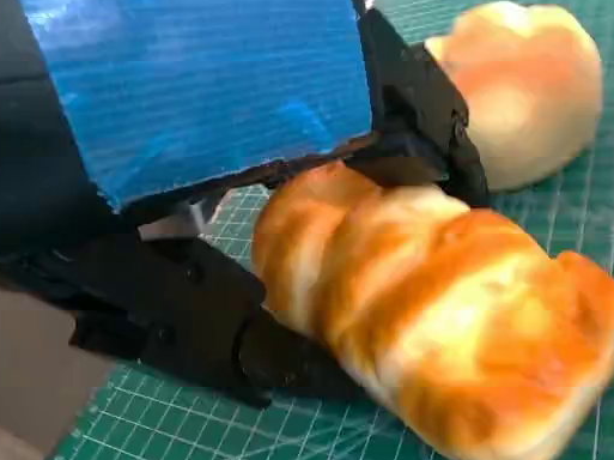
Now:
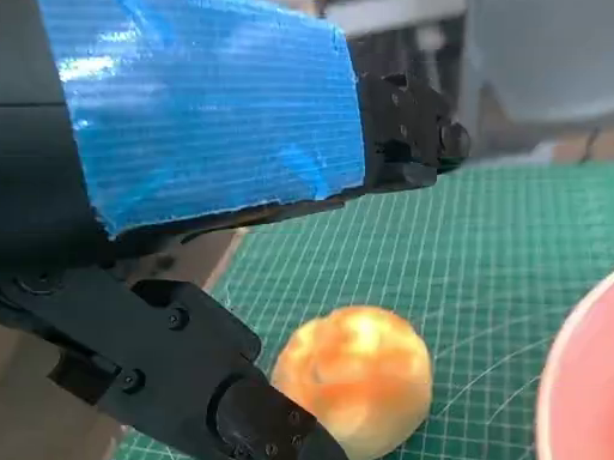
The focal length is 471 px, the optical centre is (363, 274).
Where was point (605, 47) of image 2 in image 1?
out of view
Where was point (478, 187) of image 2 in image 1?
out of view
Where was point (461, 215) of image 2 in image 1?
out of view
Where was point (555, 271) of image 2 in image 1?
out of view
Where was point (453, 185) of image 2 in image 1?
out of view
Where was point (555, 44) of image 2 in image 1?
out of view
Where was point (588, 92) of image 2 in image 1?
out of view
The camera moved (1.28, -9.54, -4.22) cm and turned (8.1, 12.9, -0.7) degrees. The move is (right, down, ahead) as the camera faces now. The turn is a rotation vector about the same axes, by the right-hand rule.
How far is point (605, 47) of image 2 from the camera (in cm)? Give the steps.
In image 1: out of view, so can't triangulate
Estimated depth ~ 74.7 cm
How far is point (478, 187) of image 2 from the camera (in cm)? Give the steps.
In image 1: out of view, so can't triangulate
Estimated depth ~ 37.2 cm
